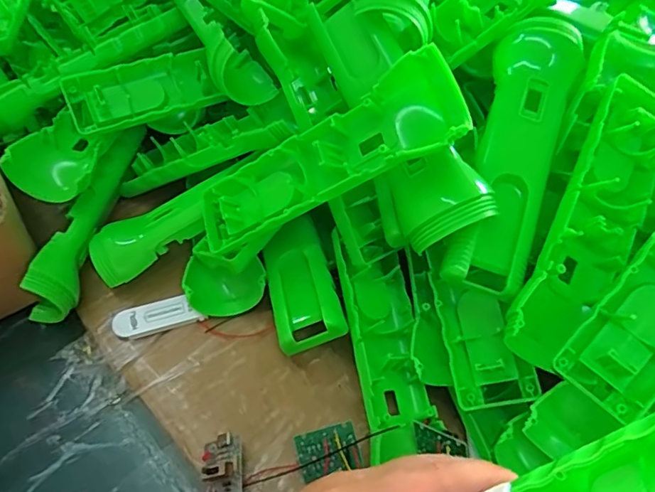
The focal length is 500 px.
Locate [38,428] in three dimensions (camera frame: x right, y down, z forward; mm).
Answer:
(-170, 107, 294)

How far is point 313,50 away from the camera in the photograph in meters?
0.33

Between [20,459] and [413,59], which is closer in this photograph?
[413,59]

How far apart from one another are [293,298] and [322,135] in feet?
0.33

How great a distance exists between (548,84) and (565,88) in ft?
0.04

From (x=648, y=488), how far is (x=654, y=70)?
0.24 meters

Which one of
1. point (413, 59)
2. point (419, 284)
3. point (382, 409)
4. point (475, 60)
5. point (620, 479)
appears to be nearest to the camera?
point (620, 479)

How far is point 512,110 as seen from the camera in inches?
10.92

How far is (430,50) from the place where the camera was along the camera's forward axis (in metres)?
0.24

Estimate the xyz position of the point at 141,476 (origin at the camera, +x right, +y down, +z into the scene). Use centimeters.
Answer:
(-10.4, 12.9, 28.0)

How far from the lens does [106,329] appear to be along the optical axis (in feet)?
1.06

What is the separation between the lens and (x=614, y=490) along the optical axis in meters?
0.15

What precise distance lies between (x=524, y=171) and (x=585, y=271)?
0.198 ft

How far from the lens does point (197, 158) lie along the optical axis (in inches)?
13.38

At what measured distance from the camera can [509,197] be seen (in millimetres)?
264

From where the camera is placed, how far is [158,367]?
31.4cm

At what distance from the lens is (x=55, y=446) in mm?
285

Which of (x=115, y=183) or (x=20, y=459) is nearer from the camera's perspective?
(x=20, y=459)

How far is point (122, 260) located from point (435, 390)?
0.21 m

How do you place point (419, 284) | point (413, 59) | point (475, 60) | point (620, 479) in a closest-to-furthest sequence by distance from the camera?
point (620, 479) → point (413, 59) → point (419, 284) → point (475, 60)

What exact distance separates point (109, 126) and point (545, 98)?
0.896 ft

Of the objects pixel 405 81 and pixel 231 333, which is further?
pixel 231 333

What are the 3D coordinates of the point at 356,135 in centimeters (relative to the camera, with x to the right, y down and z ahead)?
(1.6, -6.0, 27.3)
